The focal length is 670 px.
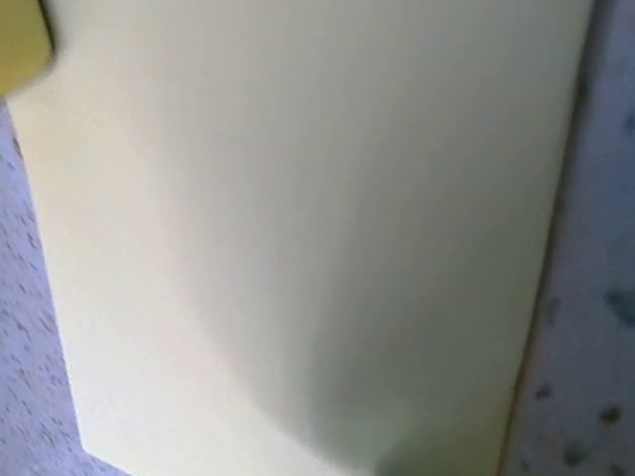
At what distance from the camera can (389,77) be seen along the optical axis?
2.69 inches

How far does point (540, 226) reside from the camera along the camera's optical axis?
6.3 cm

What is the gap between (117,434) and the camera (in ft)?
0.527

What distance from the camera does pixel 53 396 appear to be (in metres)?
0.187

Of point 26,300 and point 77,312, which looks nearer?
point 77,312

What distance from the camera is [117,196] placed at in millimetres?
116

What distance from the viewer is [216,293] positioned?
0.105m

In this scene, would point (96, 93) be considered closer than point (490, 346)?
No

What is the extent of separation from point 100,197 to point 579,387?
88 mm

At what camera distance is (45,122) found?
0.411 ft

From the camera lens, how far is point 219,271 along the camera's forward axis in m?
0.103

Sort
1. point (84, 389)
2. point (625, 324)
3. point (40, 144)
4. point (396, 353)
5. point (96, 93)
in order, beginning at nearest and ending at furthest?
point (625, 324) → point (396, 353) → point (96, 93) → point (40, 144) → point (84, 389)

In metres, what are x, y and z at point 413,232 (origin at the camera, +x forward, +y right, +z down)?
(0.073, 0.010, -0.001)

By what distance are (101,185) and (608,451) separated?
0.298 ft

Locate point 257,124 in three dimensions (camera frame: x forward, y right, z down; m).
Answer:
(0.085, -0.008, -0.014)

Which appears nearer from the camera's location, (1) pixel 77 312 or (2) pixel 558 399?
(2) pixel 558 399

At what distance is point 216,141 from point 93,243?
0.051 metres

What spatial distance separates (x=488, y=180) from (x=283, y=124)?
1.09 inches

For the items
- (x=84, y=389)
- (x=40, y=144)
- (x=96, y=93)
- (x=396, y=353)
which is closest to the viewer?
(x=396, y=353)

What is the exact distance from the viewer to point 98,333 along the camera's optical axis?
5.71 inches

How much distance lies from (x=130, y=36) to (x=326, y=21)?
0.125 feet

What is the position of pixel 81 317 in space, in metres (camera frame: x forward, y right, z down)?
(0.149, -0.054, 0.018)
